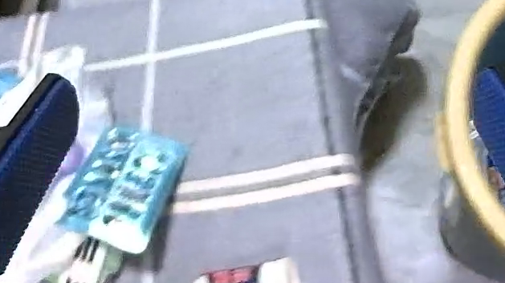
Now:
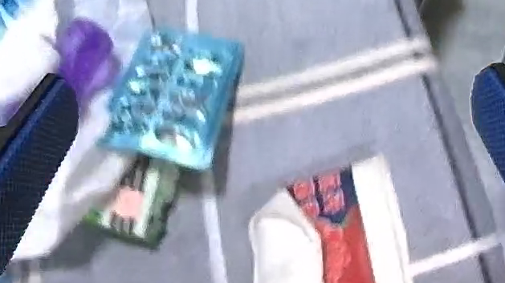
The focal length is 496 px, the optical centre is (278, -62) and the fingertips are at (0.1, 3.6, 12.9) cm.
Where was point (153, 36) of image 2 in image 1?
[111, 131]
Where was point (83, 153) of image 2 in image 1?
[44, 229]
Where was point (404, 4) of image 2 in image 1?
[331, 121]
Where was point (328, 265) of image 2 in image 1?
out of view
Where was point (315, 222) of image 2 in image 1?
out of view
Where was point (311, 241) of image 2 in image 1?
out of view
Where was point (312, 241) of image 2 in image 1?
out of view
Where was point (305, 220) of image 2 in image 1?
out of view
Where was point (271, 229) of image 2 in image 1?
out of view
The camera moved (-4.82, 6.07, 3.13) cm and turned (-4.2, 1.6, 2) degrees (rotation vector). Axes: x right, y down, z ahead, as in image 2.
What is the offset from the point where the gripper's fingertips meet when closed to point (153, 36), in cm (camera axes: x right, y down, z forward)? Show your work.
Match in image 1: (111, 131)
Lens distortion: too large to triangulate
Estimated depth ≈ 31.1 cm
Right of the camera ≈ -8.1 cm
Down from the camera ≈ 6.4 cm
From the fingertips = (right, down, depth) − fingertips = (-8.1, 6.4, 31.1) − (0.1, 3.6, 12.9) = (-8.2, 2.8, 18.2) cm
Between the fingers? no
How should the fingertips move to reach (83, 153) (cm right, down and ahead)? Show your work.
Match in image 1: (44, 229)
Lens distortion: too large to triangulate
Estimated depth ≈ 24.5 cm
Right of the camera ≈ -11.0 cm
Down from the camera ≈ 12.2 cm
From the fingertips = (right, down, depth) − fingertips = (-11.0, 12.2, 24.5) − (0.1, 3.6, 12.9) = (-11.1, 8.6, 11.6) cm
Between the fingers? no
